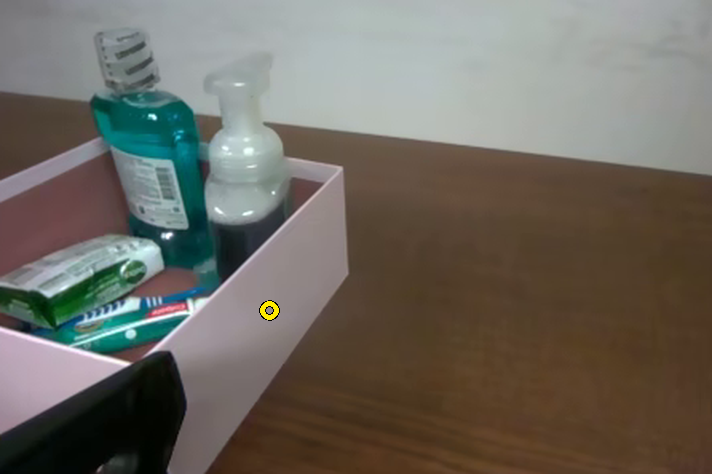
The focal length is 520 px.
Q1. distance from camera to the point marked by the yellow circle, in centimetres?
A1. 28

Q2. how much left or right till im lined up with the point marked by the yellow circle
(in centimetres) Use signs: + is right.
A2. -9

